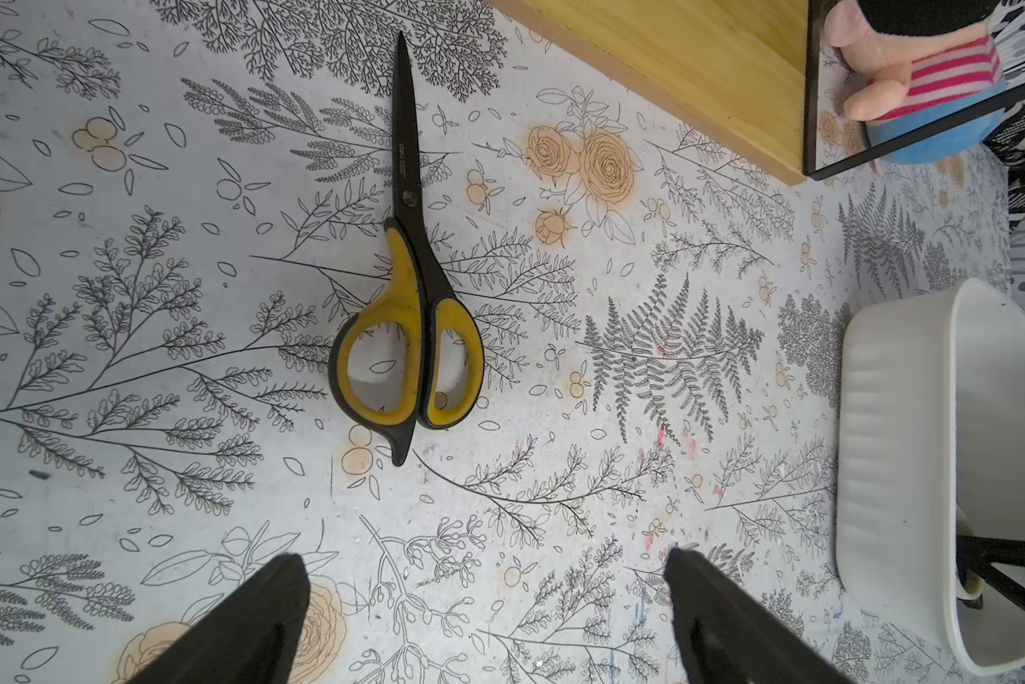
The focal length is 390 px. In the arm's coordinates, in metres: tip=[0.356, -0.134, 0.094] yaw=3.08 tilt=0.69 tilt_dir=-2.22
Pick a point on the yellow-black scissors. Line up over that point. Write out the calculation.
Yellow-black scissors: pixel (407, 263)
Going straight down, the gripper lands at: (399, 487)
Error right in the picture ≈ -0.001 m
Error up in the picture ≈ 0.090 m
Picture right, in the arm's axes = (cos(yaw), sin(yaw)) = (cos(3.08), sin(3.08)) = (-0.998, 0.062)
Picture up, in the arm's axes = (-sin(yaw), cos(yaw)) = (-0.062, -0.998)
Move = error right · picture right + error up · picture up = -0.001 · (-0.998, 0.062) + 0.090 · (-0.062, -0.998) = (-0.005, -0.090) m
New position = tip + move = (0.356, -0.134) + (-0.005, -0.090) = (0.351, -0.224) m
Length of the move = √((-0.005)² + (-0.090)²) = 0.090 m
Lined up before moving (within 0.02 m)? 0.090 ≥ 0.02, so no
